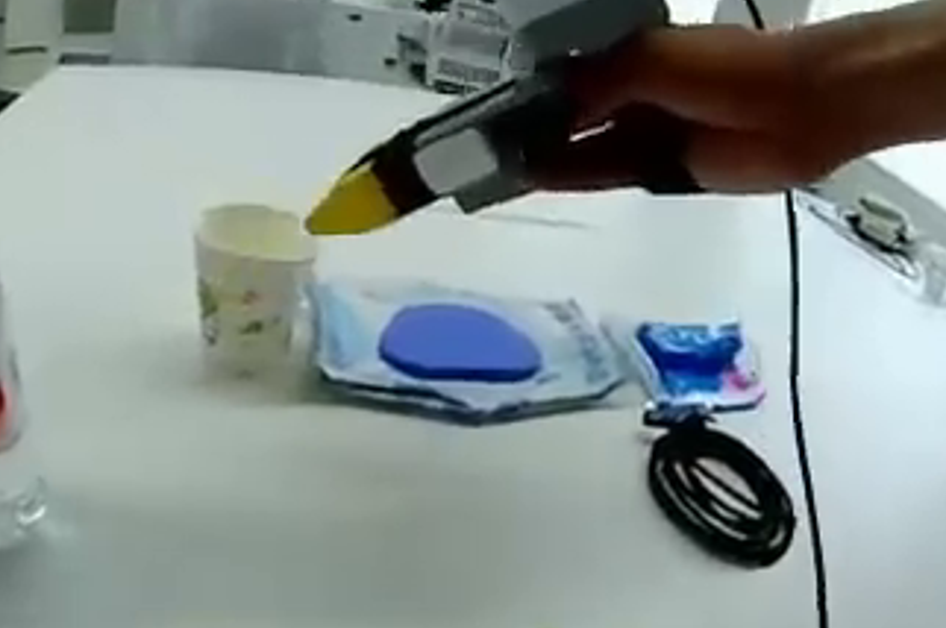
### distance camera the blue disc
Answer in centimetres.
about 39.8 centimeters

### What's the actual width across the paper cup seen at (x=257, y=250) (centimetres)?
about 5.7 centimeters

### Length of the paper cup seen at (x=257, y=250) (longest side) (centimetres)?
about 9.6 centimeters

